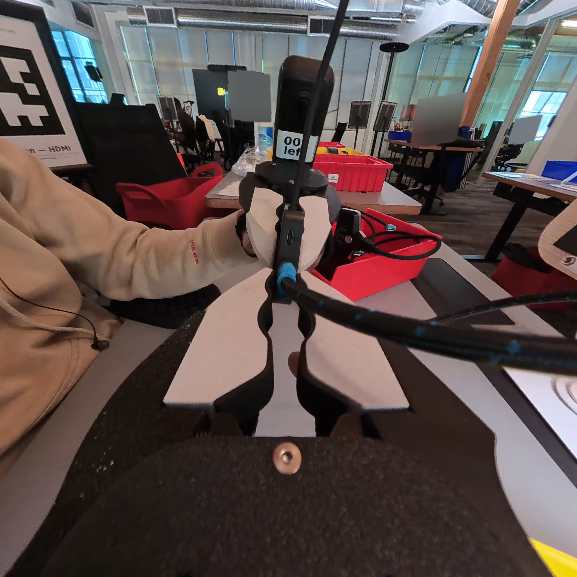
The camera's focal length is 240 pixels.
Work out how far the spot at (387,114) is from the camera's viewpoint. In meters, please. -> 3.087 m
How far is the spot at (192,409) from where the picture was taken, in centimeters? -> 6.2 cm
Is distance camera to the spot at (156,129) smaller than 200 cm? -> yes
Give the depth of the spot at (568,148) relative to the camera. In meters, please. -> 3.613 m
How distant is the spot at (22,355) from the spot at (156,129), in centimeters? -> 119.8 cm
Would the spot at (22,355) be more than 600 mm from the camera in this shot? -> no
